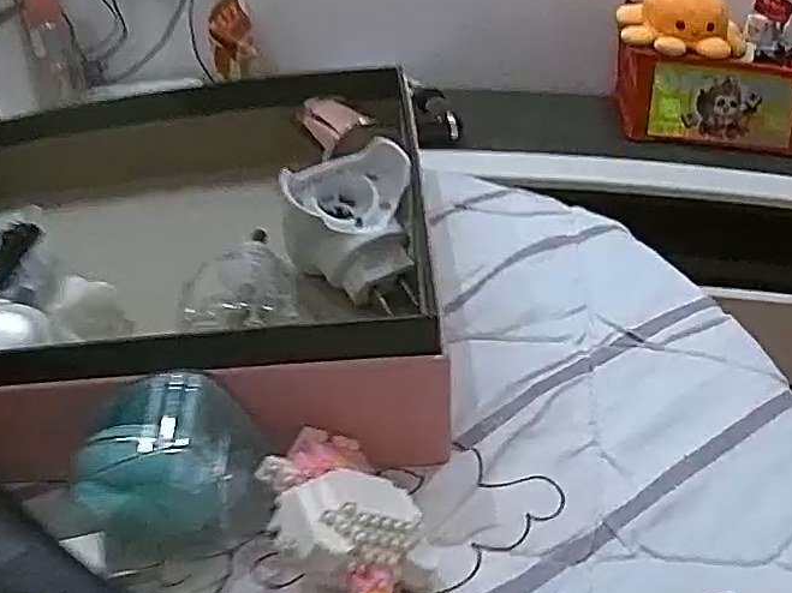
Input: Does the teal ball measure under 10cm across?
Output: Yes.
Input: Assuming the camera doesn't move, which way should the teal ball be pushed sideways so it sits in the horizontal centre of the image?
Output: right
